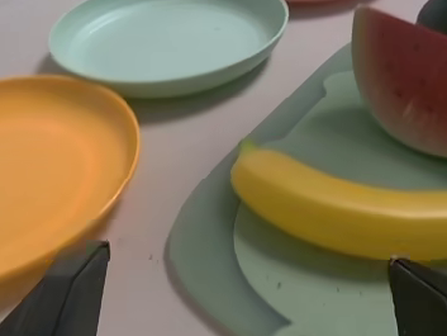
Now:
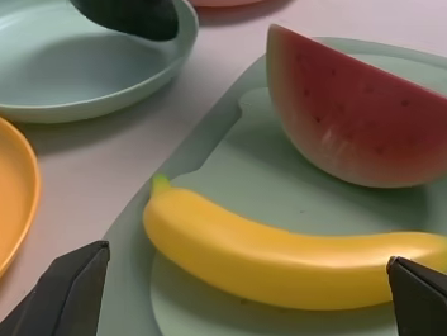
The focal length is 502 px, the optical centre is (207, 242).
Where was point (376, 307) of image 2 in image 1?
[445, 261]
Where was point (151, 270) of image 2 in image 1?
[235, 220]
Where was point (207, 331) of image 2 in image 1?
[283, 272]
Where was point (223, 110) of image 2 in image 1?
[308, 90]
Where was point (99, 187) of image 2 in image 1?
[191, 151]
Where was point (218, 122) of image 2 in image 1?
[303, 100]
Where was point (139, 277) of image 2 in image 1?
[224, 225]
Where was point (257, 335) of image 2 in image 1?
[330, 278]
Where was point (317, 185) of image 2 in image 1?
[396, 157]
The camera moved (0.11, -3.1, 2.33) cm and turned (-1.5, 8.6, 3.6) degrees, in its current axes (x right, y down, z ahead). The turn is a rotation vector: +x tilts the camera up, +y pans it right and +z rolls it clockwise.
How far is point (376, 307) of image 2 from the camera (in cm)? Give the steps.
In image 1: (445, 261)
Lens distortion: small
With the camera's turn undone = (445, 261) rotated by (1.5, -8.6, -3.6) degrees = (358, 235)
Shift in y = 235 - 307 = -72 px
Pixels from centre = 235 - 242 = -7 px
Depth = (focal length × move down - pixels from centre × move ahead) / shift = (502 × (-3.1) - (-7) × 2.33) / (-72) = (-1556.2 - (-16.31)) / (-72) = -1539.89 / (-72) = 21.4 cm
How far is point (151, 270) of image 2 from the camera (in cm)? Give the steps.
In image 1: (235, 220)
Lens distortion: small
With the camera's turn undone = (235, 220) rotated by (1.5, -8.6, -3.6) degrees = (158, 207)
Shift in y = 207 - 270 = -63 px
Pixels from centre = 207 - 242 = -35 px
Depth = (focal length × move down - pixels from centre × move ahead) / shift = (502 × (-3.1) - (-35) × 2.33) / (-63) = (-1556.2 - (-81.55)) / (-63) = -1474.65 / (-63) = 23.4 cm
